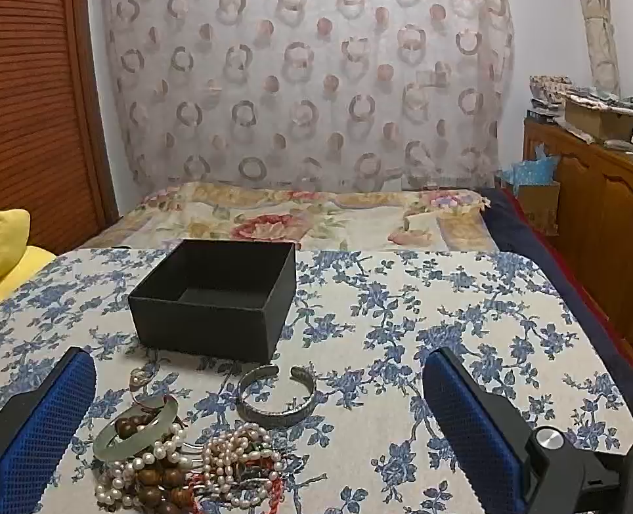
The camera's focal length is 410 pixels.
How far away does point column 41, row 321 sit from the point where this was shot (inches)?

15.1 inches

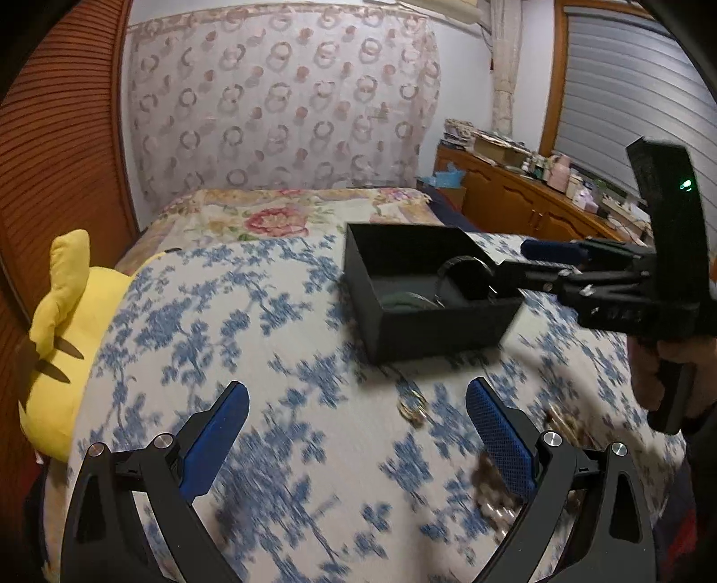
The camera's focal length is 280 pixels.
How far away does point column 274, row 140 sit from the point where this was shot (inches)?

64.1 inches

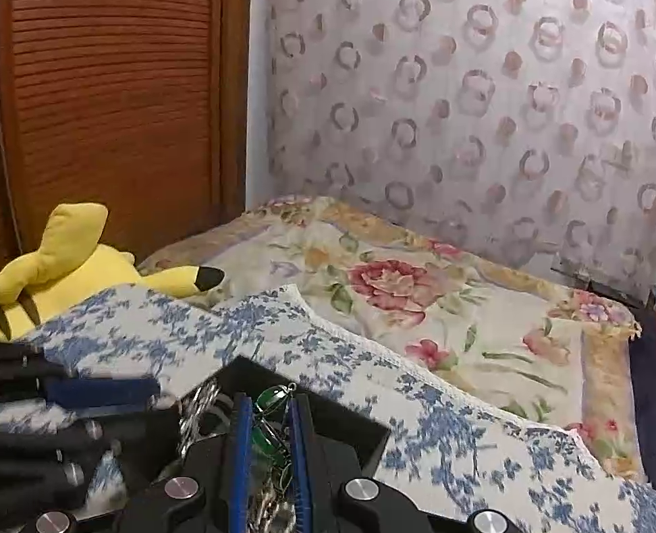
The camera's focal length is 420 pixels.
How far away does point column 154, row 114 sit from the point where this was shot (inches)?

40.1 inches

